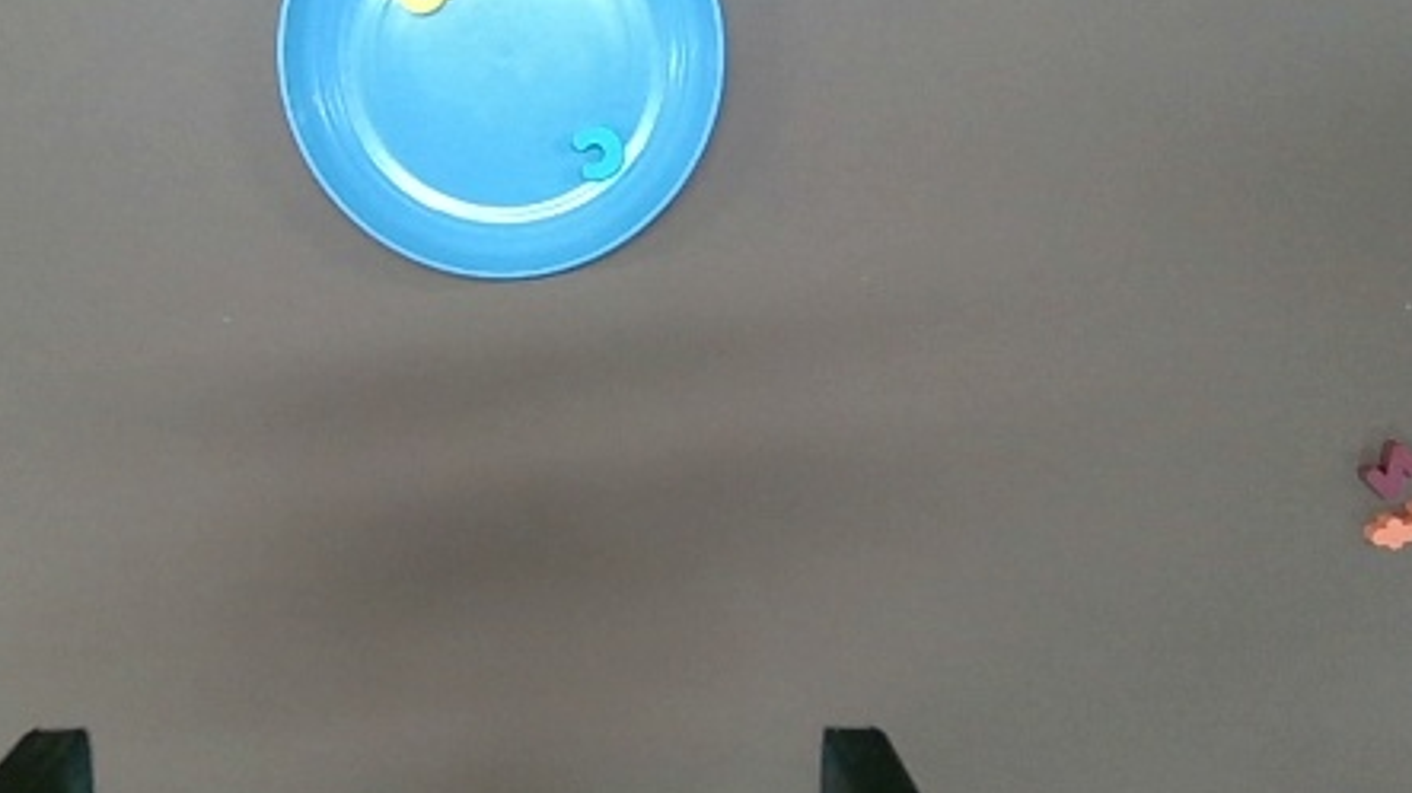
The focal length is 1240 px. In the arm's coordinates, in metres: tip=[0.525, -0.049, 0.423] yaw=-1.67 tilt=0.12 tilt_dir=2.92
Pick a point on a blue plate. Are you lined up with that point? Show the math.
Blue plate: at (498, 119)
Going straight down, the gripper lands at: (529, 236)
Gap right in the image ≈ -0.013 m
Gap up in the image ≈ 0.054 m
Image right, in the arm's axes = (cos(yaw), sin(yaw)) = (cos(-1.67), sin(-1.67)) = (-0.099, -0.995)
Image up, in the arm's axes = (-sin(yaw), cos(yaw)) = (0.995, -0.099)
Move = gap right × image right + gap up × image up = -0.013 × (-0.099, -0.995) + 0.054 × (0.995, -0.099) = (0.055, 0.008) m
Target = tip + move = (0.525, -0.049) + (0.055, 0.008) = (0.580, -0.041) m
Length of the move = √(0.055² + 0.008²) = 0.056 m
Lined up (within 0.02 m)? 0.056 ≥ 0.02, so no
